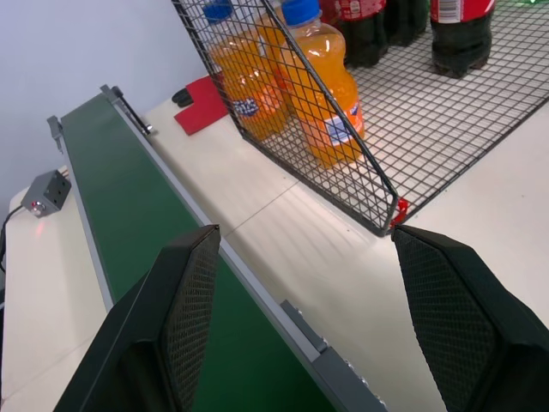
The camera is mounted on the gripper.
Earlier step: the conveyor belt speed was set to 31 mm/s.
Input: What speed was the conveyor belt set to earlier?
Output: 31 mm/s
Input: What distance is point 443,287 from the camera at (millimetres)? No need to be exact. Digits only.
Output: 75
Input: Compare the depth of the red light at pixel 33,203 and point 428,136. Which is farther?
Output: red light at pixel 33,203
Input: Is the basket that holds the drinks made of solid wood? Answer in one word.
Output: No
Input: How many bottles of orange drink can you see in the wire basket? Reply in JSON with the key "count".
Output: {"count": 2}
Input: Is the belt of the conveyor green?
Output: Yes, it's green.
